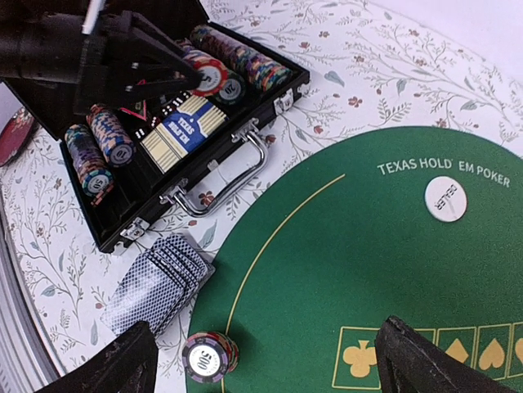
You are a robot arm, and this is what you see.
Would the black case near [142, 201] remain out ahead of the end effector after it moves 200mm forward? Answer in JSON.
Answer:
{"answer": false}
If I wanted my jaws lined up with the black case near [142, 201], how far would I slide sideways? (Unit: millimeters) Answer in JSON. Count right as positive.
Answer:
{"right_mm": -118}
